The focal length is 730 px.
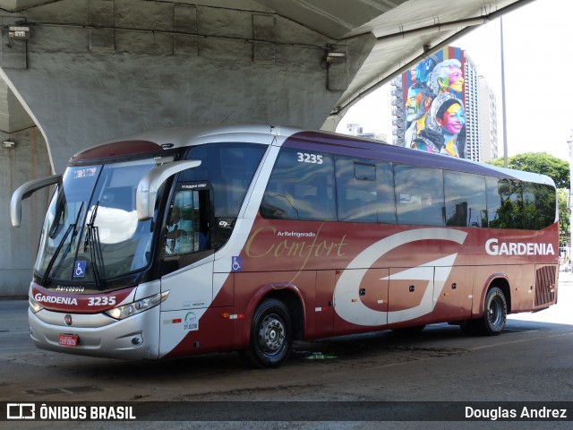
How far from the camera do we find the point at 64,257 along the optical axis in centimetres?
957

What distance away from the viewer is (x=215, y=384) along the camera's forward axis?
30.3 feet

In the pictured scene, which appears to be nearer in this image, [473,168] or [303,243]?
[303,243]

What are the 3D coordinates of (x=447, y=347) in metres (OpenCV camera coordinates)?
(3.04, 2.50, 13.79)

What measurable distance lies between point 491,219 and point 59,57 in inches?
438

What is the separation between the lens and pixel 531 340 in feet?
47.6

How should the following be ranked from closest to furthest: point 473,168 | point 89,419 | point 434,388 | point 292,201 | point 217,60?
point 89,419, point 434,388, point 292,201, point 473,168, point 217,60

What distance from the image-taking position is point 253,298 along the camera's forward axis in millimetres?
10242

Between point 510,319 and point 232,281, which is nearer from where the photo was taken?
point 232,281

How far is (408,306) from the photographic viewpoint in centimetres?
1354

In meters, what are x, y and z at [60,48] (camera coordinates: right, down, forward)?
(-5.62, -4.13, 18.11)

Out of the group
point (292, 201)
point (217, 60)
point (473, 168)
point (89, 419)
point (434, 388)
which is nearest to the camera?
point (89, 419)

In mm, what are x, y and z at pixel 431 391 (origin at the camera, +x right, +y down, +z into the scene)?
(1744, 2122, 8789)

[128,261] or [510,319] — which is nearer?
[128,261]

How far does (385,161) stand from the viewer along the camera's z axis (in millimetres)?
13211

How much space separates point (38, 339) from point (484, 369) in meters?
6.28

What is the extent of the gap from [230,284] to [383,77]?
2502 cm

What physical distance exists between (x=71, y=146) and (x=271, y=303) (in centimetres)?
989

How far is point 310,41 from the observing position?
20.3 meters

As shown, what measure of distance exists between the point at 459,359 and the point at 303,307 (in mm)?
2802

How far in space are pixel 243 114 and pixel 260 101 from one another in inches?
23.5

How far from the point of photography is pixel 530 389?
9.00 m

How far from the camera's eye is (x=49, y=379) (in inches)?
372
